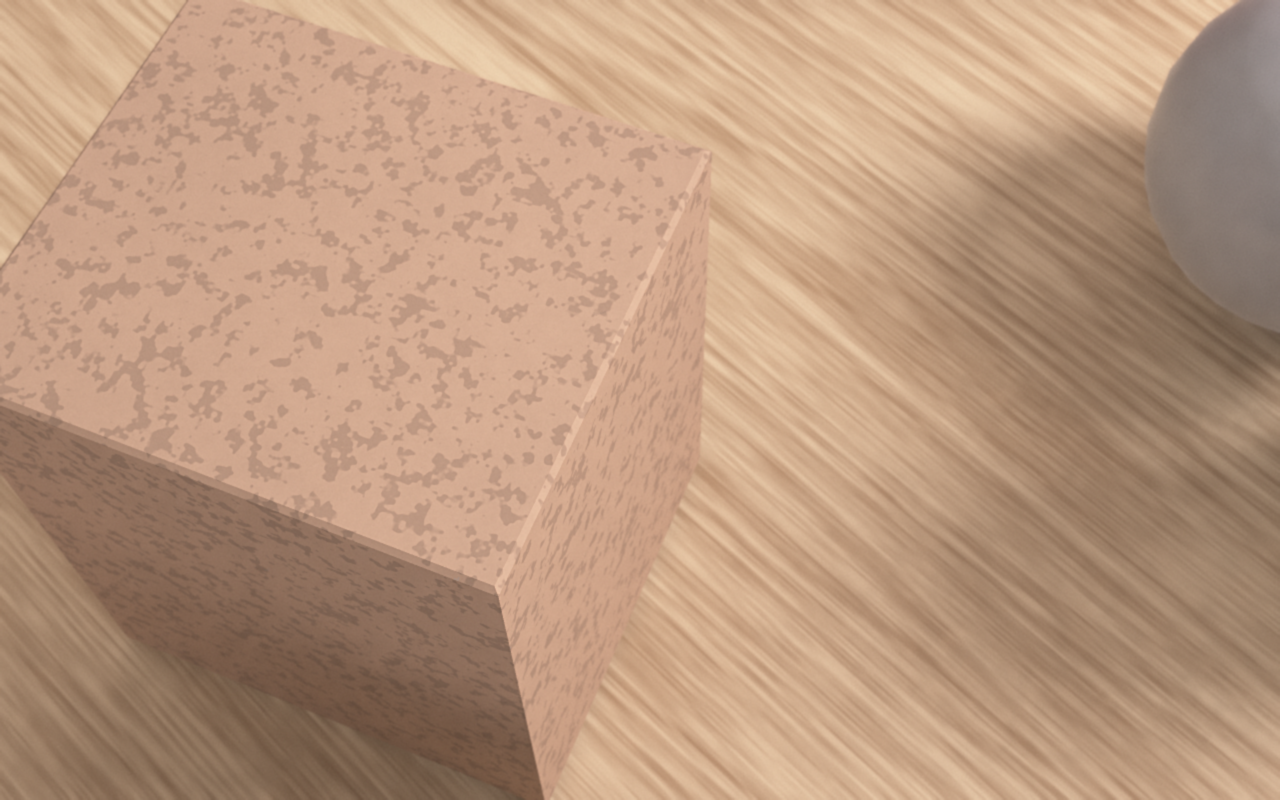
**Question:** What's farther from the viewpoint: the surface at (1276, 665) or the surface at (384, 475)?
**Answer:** The more distant is the surface at (1276, 665).

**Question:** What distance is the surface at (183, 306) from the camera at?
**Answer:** Approximately 22.5 centimetres.

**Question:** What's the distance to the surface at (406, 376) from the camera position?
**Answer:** About 21.9 centimetres.

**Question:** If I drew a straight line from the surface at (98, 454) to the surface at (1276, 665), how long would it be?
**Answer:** It comes to 20.3 centimetres.

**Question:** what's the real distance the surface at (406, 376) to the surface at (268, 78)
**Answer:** approx 5.4 centimetres

